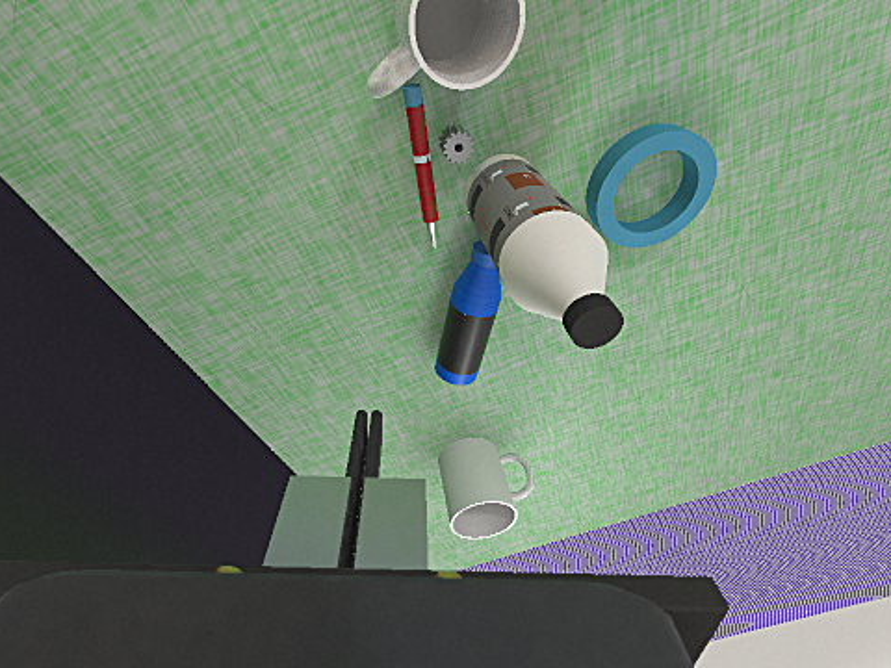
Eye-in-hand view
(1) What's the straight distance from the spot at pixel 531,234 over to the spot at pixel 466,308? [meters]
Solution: 0.157
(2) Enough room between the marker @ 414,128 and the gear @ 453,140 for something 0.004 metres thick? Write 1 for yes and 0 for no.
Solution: 1
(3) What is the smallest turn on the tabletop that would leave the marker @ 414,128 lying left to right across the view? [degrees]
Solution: 83
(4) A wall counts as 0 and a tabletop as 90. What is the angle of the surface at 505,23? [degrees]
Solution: 0
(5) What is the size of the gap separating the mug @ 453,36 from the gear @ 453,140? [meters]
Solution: 0.044
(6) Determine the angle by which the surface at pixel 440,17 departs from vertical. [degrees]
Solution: 90
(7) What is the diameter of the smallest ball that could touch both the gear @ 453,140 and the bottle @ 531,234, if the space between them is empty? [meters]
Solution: 0.019
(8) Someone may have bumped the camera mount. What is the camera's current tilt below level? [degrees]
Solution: 51
